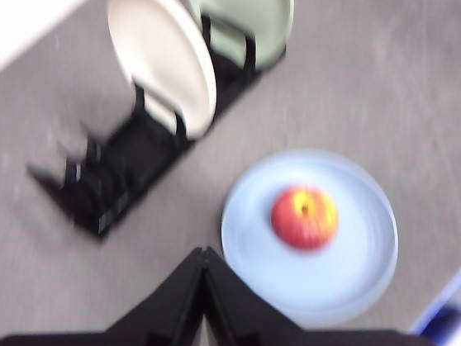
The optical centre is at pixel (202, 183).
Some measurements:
Report x, y, z in millimeters for the apple, relative to the camera, with axes x right, y down, z forward.
(124, 34, 458)
